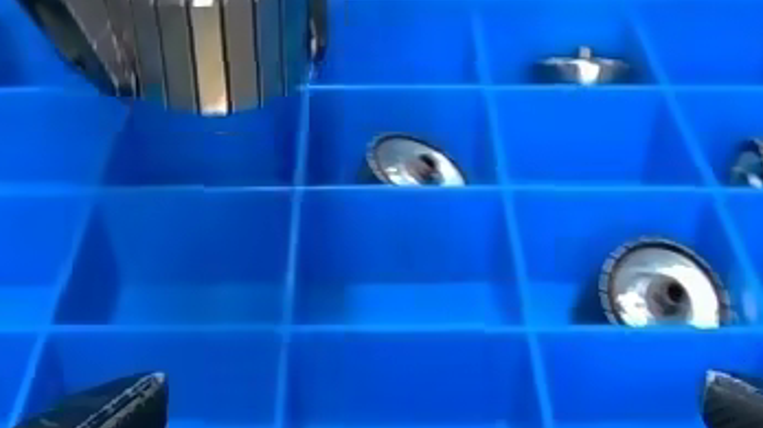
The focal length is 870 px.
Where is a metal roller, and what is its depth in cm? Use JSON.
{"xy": [215, 1], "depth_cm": 13.4}
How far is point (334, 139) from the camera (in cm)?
25.6
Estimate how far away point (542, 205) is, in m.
0.223
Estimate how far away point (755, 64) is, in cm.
28.2
